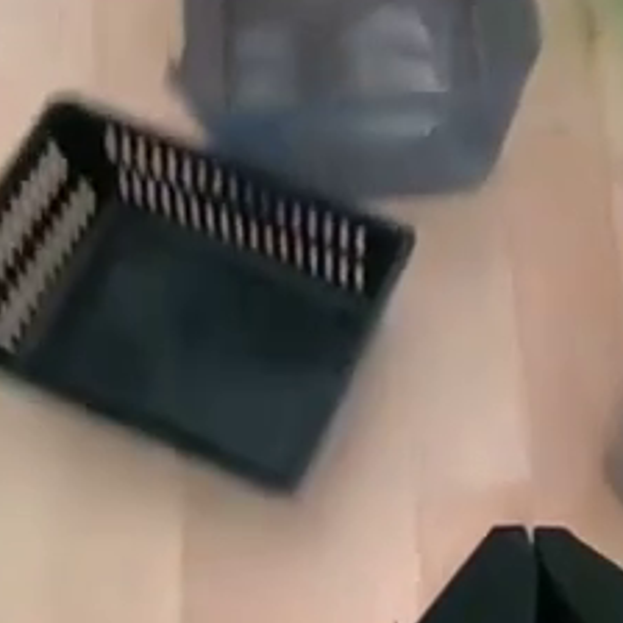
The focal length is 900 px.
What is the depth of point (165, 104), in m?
0.418
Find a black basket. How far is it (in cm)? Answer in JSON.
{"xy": [165, 290], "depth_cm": 38.4}
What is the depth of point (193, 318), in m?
0.381
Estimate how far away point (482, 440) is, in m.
0.369
